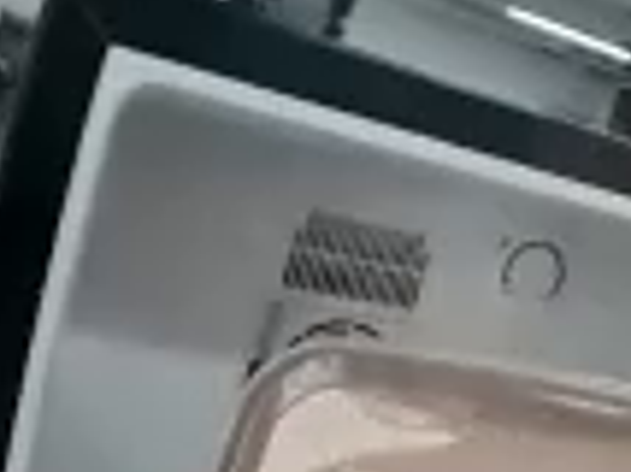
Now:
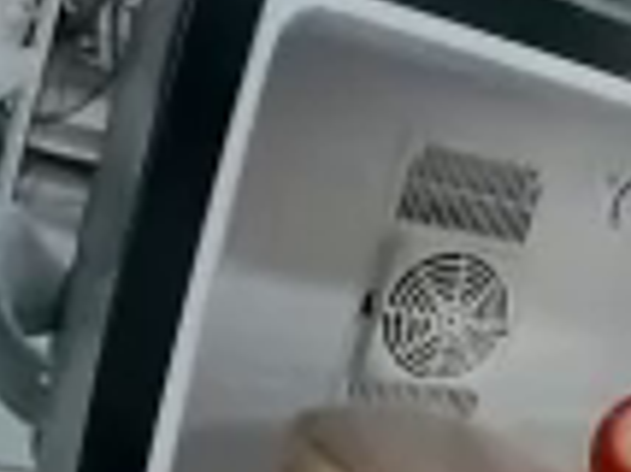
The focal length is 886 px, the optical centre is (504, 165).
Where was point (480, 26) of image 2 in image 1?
[332, 103]
